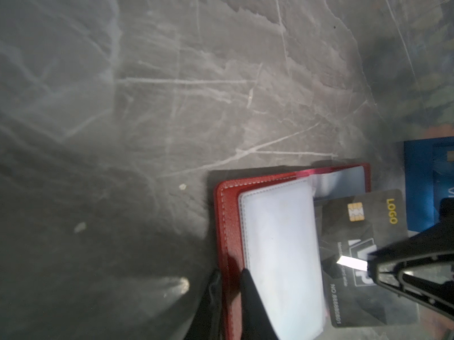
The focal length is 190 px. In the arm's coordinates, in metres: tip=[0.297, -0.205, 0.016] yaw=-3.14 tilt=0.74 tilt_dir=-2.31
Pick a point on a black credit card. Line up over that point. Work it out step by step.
Black credit card: pixel (364, 222)
Spot straight below the gripper: (236, 277)
Error right in the picture ≈ 0.081 m
Error up in the picture ≈ 0.021 m
Picture right, in the arm's axes = (cos(yaw), sin(yaw)) = (cos(-3.14), sin(-3.14)) = (-1.000, -0.002)
Picture up, in the arm's axes = (-sin(yaw), cos(yaw)) = (0.002, -1.000)
Move = error right × picture right + error up × picture up = 0.081 × (-1.000, -0.002) + 0.021 × (0.002, -1.000) = (-0.081, -0.021) m
Target = tip + move = (0.297, -0.205) + (-0.081, -0.021) = (0.216, -0.226) m
Length of the move = √((-0.081)² + (-0.021)²) = 0.084 m
Lined up already (within 0.02 m)? 0.084 ≥ 0.02, so no
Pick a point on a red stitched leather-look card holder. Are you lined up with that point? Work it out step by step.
Red stitched leather-look card holder: pixel (228, 190)
Spot straight below the gripper: (236, 277)
Error right in the picture ≈ -0.004 m
Error up in the picture ≈ 0.041 m
Picture right, in the arm's axes = (cos(yaw), sin(yaw)) = (cos(-3.14), sin(-3.14)) = (-1.000, -0.002)
Picture up, in the arm's axes = (-sin(yaw), cos(yaw)) = (0.002, -1.000)
Move = error right × picture right + error up × picture up = -0.004 × (-1.000, -0.002) + 0.041 × (0.002, -1.000) = (0.004, -0.041) m
Target = tip + move = (0.297, -0.205) + (0.004, -0.041) = (0.301, -0.246) m
Length of the move = √(0.004² + (-0.041)²) = 0.041 m
Lined up (within 0.02 m)? 0.041 ≥ 0.02, so no
